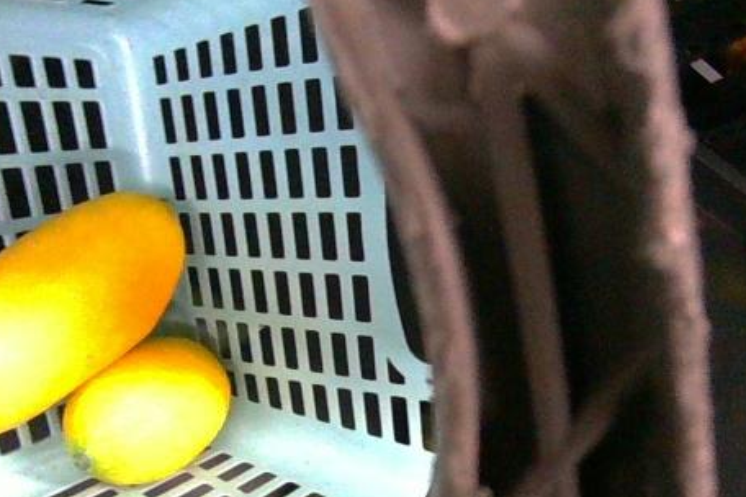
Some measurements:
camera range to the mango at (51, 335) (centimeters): 23.6
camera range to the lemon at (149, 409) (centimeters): 27.6
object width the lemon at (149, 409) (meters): 0.070
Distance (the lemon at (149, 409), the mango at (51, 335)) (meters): 0.054
